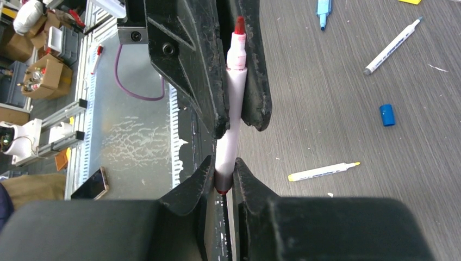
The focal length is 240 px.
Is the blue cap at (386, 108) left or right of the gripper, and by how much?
Right by 0.240 meters

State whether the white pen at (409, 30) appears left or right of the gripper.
Right

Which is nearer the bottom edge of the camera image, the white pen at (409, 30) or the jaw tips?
The jaw tips

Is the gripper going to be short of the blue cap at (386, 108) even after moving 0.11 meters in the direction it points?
Yes

